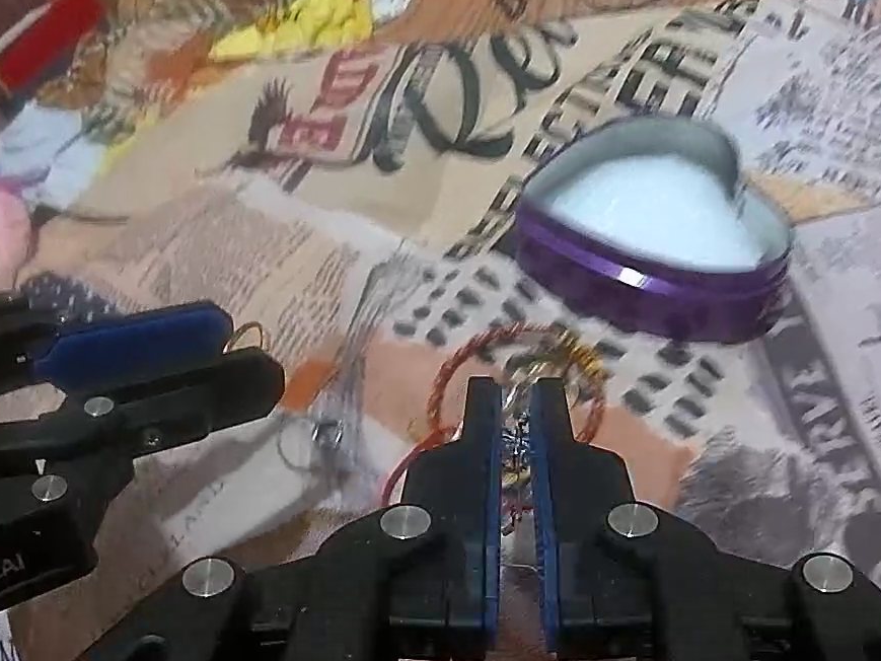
The span of the purple tin from edge to edge is 99 mm.
